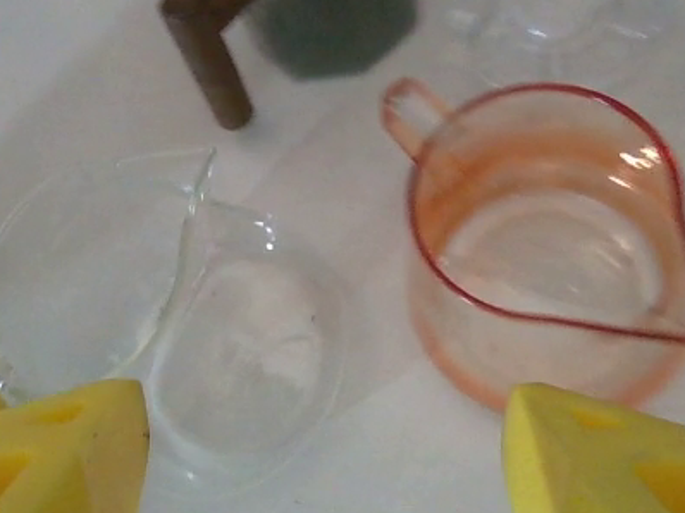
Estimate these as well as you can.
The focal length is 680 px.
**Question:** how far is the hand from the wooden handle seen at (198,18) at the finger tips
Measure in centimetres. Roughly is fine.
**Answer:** about 20 centimeters

